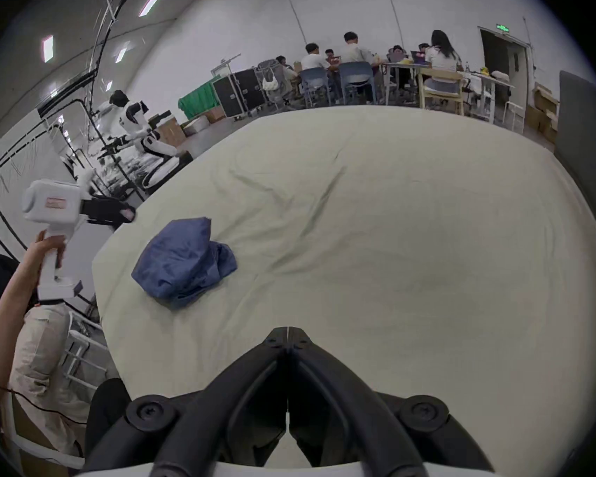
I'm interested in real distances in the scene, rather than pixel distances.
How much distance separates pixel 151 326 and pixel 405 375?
1.397 feet

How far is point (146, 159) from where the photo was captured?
91.97 inches

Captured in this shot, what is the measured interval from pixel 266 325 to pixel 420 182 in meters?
0.419

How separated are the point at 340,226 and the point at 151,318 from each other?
1.351ft

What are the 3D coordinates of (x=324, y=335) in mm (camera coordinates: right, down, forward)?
(34, 121, 229)

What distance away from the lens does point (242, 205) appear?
1.581 ft

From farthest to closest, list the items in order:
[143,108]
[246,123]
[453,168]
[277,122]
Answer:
[246,123] → [143,108] → [277,122] → [453,168]

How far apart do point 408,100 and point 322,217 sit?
3.997 metres

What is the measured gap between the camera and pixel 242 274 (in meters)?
0.331

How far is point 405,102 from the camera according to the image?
267.8 cm

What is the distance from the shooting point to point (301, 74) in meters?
2.537

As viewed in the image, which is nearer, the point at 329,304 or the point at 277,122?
the point at 329,304

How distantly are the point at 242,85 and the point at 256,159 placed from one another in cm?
507.8

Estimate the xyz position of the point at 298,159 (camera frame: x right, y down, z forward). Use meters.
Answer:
(0.002, -0.241, 0.582)

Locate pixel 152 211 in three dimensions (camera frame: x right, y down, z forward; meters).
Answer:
(-0.598, -0.120, 0.678)

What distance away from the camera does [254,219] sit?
1.401ft

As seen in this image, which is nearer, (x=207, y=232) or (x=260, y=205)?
(x=207, y=232)

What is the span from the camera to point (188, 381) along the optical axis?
0.693 ft

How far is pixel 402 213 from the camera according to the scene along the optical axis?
0.336 m

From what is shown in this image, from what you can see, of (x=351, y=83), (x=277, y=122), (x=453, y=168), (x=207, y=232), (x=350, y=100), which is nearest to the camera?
(x=207, y=232)

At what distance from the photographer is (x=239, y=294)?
0.997 ft

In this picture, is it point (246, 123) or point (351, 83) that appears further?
point (246, 123)

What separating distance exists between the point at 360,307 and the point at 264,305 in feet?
0.447
